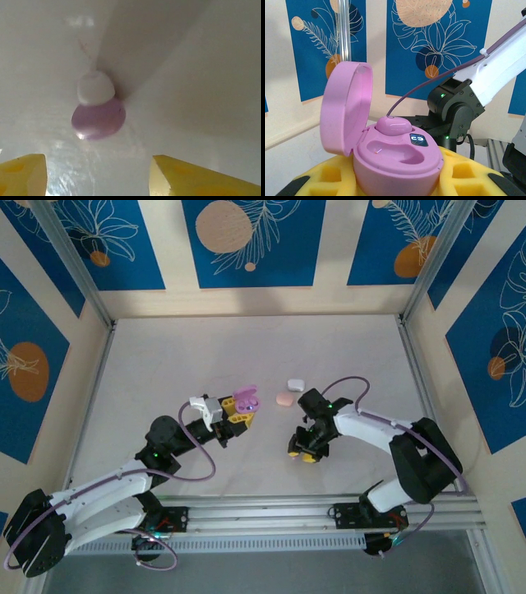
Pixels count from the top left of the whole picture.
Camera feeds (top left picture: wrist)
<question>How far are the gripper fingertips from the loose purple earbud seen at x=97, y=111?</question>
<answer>0.7 inches.</answer>
